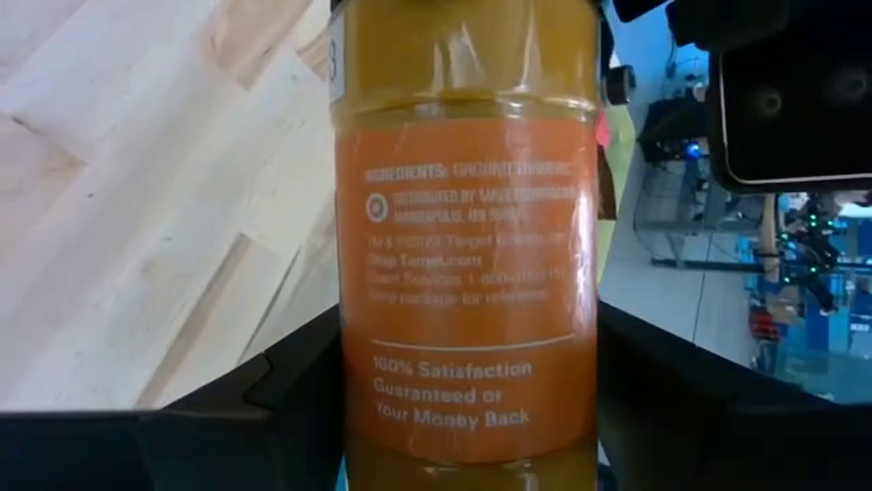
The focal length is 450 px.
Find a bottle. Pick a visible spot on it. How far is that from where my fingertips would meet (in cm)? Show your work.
Where the fingertips would meet: pixel (477, 319), depth ≈ 10.9 cm
Bottle: pixel (465, 74), depth ≈ 5.9 cm
Ahead = object depth - fingertip depth = 5.9 - 10.9 = -5.0 cm
Right of the fingertips ≈ -0.6 cm
Down from the fingertips ≈ -4.1 cm
Distance = √(ahead² + right² + down²) = √((-5.0)² + (-0.6)² + (-4.1)²) = 6.5 cm
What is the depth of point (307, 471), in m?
0.07
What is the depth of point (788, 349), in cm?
398.1
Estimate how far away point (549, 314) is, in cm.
6.5
